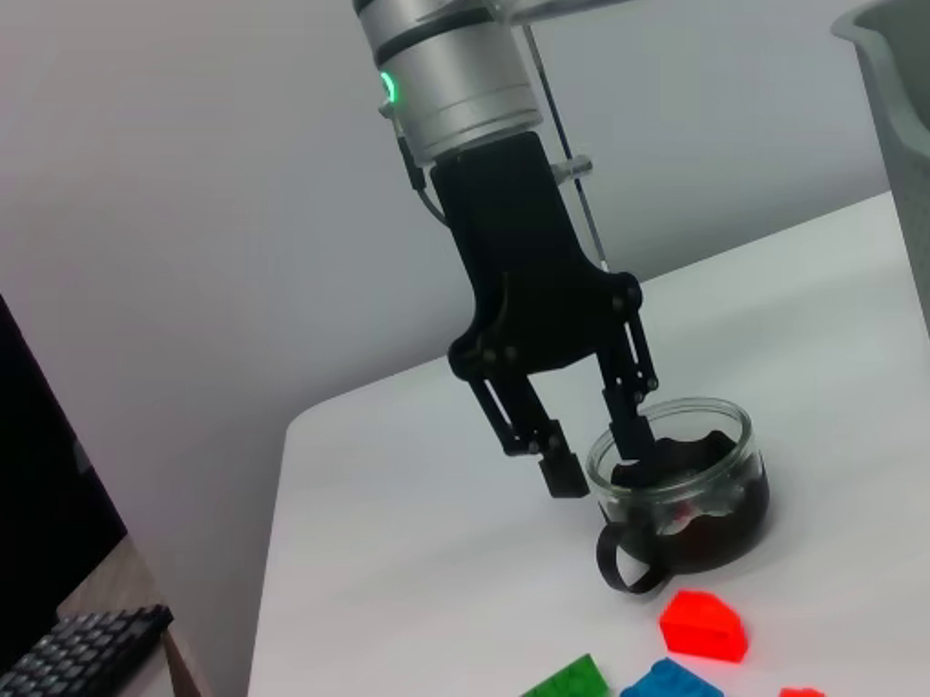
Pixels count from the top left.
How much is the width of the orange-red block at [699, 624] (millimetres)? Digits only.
24
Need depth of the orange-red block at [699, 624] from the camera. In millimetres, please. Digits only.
432
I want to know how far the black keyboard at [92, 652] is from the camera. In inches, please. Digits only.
37
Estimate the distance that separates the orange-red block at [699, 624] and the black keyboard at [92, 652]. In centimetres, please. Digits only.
73
